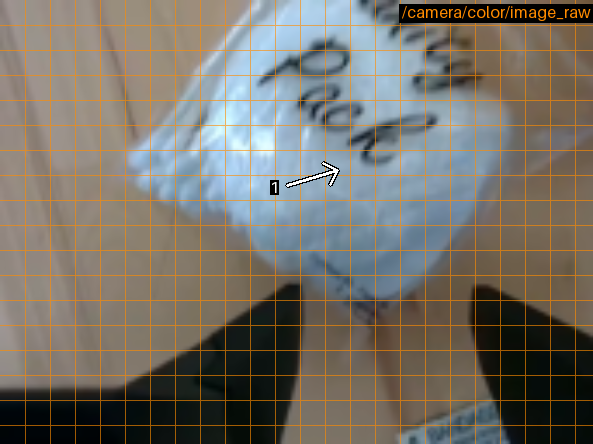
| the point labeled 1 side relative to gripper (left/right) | Left. |
